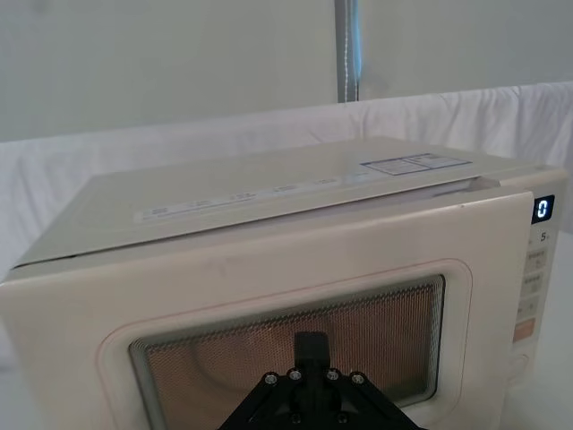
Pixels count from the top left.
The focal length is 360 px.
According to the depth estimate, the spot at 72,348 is 0.204 m from the camera.
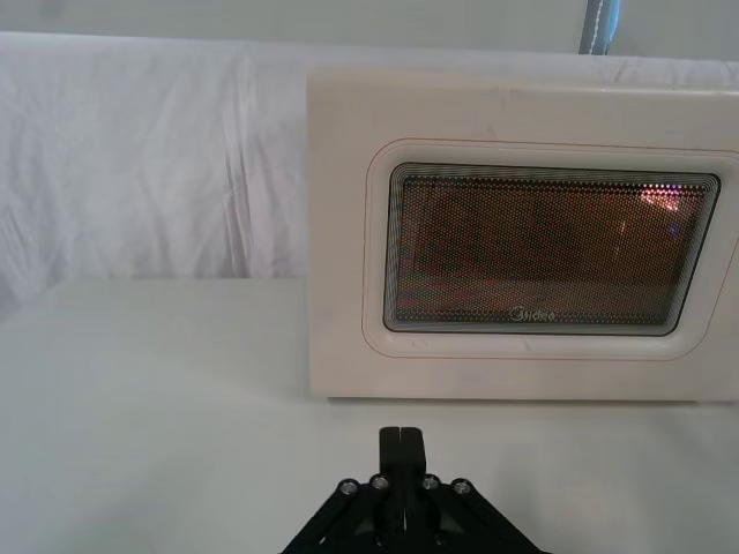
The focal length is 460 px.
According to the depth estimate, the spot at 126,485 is 0.309 m from the camera.
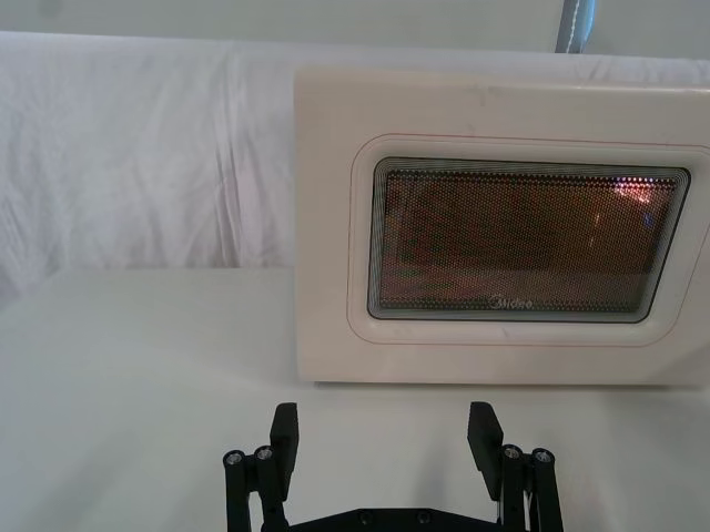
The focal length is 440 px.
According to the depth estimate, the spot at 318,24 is 0.819 m from the camera.
